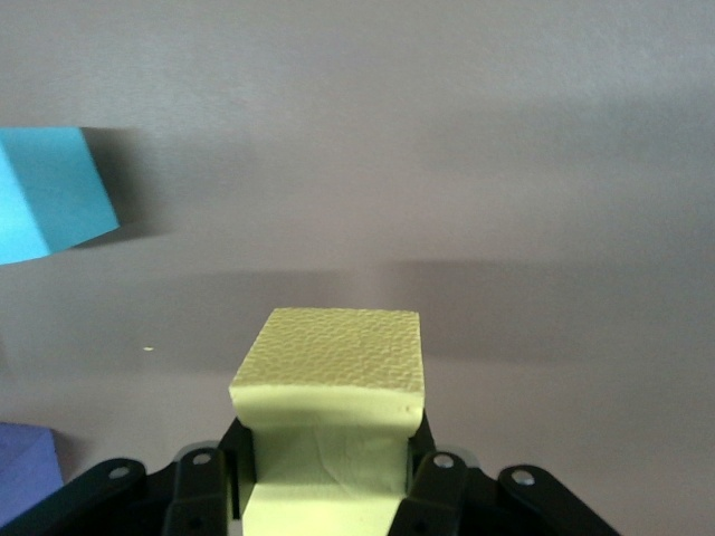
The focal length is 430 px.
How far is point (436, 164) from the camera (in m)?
0.242
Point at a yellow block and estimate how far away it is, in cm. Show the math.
Pixel: (326, 388)
Endpoints: (241, 422), (419, 422)
Size in the image = 419 - 241 = 178 px
True size ≈ 5.5 cm
Depth = focal length * true size / size in the image = 430 * 5.5 / 178 = 13.3 cm
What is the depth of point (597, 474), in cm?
30.6
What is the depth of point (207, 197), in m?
0.257
